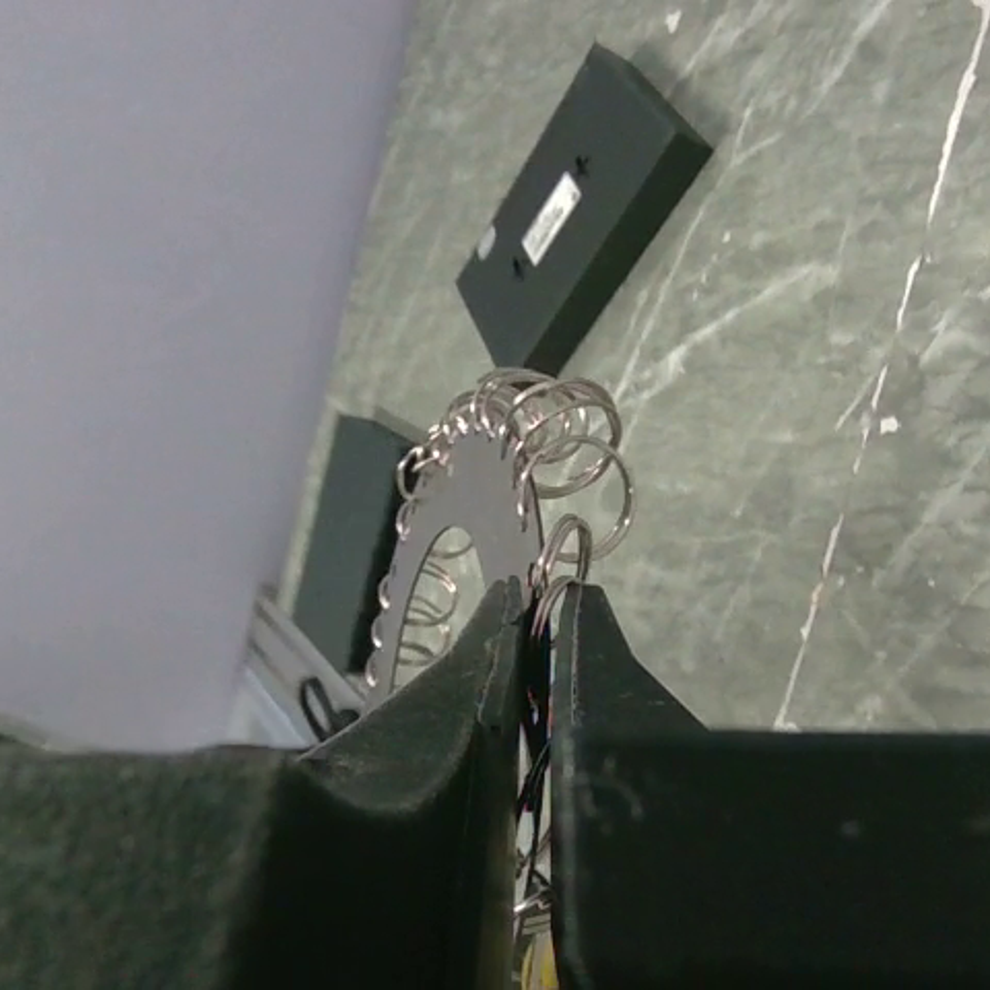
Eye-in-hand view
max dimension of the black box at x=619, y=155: 15.9 centimeters.
